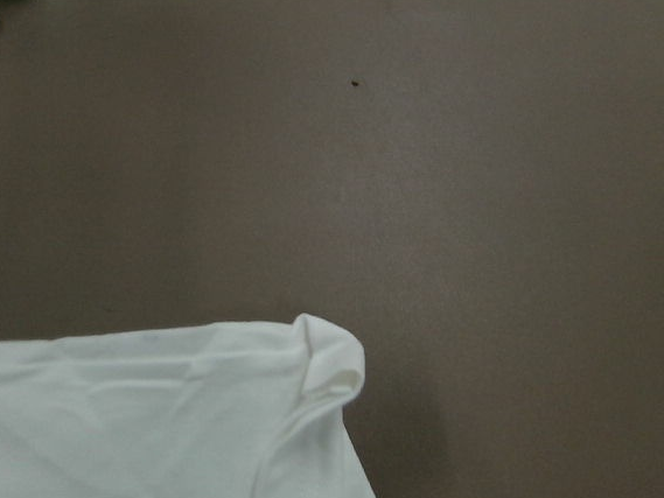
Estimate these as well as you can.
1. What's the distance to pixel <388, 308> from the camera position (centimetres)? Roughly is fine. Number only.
22
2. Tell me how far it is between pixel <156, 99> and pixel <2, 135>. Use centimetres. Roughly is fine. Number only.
7
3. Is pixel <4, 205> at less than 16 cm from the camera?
No.
